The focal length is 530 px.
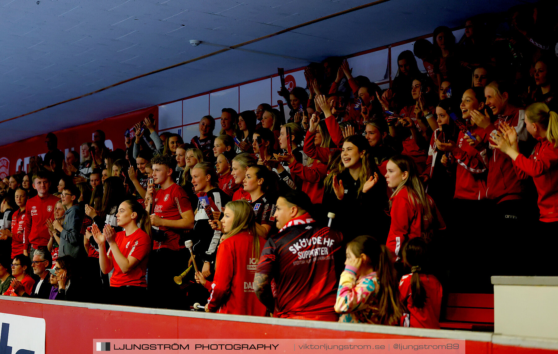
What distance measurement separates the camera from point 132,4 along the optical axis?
603cm

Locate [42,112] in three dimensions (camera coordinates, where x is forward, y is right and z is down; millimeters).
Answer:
(12055, -5336, -1454)

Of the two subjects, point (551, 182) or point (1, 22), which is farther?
point (1, 22)

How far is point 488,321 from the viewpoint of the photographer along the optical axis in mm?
4352

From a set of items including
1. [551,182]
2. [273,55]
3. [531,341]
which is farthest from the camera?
[273,55]

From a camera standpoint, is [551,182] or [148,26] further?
[148,26]

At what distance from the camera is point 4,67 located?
335 inches

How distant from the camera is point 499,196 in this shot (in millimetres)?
4723

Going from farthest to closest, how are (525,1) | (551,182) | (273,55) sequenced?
(273,55) → (525,1) → (551,182)

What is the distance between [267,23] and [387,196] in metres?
2.92

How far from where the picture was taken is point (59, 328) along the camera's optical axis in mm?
4641

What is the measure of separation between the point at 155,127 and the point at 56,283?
564 centimetres

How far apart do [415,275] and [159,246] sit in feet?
10.4

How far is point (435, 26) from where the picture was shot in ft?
22.4

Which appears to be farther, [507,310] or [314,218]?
[314,218]

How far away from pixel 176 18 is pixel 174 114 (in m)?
5.10

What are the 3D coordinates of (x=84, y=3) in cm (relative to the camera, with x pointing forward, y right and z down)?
(597, -218, -194)

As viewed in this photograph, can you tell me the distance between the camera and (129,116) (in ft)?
40.5

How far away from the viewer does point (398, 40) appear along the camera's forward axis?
740 centimetres

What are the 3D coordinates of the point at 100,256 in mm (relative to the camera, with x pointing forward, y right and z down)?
(5344, -1787, 797)

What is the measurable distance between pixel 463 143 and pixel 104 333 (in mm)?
3643

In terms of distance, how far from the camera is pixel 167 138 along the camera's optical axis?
9.02 m

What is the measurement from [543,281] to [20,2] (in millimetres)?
5926
